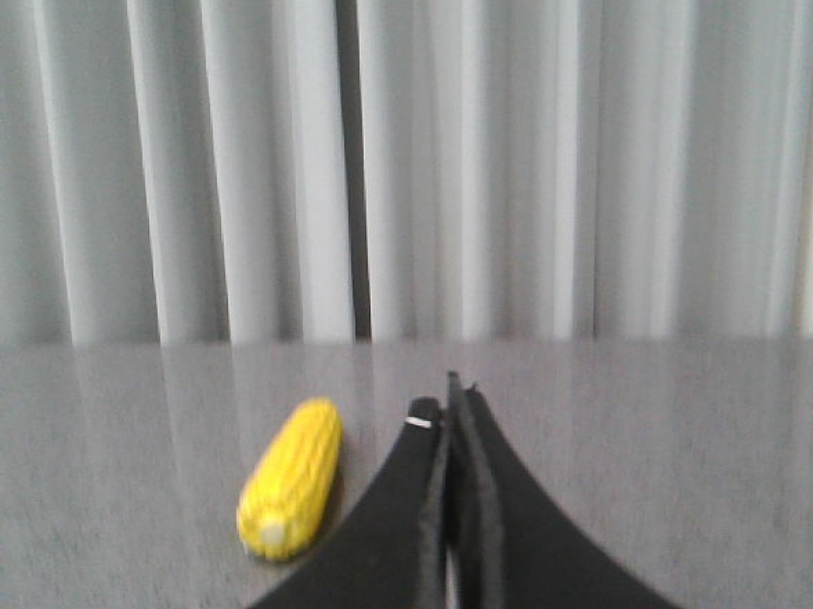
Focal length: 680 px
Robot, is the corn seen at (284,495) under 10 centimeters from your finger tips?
No.

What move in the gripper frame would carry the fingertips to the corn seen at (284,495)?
Left: 9.6 centimeters / down: 20.2 centimeters / forward: 23.4 centimeters.

